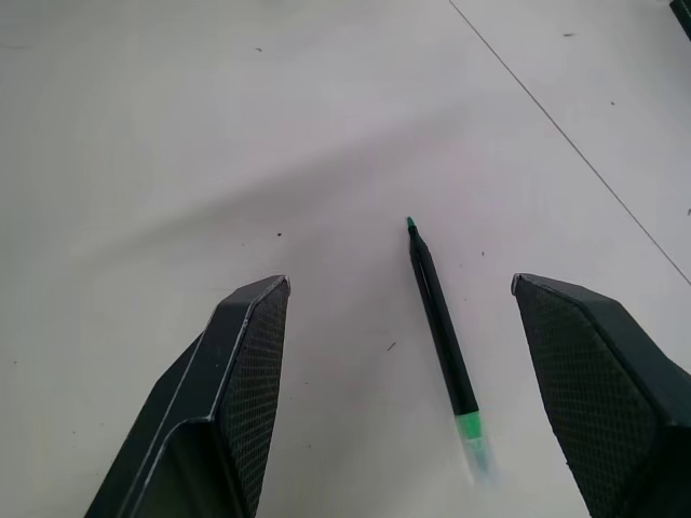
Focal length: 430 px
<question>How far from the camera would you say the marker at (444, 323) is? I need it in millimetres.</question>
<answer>approximately 187 millimetres</answer>
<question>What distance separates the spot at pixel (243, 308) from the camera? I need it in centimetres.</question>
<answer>approximately 7.5 centimetres</answer>
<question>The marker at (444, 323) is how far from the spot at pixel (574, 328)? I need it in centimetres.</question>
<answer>approximately 11.4 centimetres</answer>
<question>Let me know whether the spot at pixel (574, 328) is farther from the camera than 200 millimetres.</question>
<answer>no</answer>
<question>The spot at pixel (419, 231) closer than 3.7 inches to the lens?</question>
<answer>no</answer>
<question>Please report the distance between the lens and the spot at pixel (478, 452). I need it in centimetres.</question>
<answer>approximately 16.8 centimetres</answer>
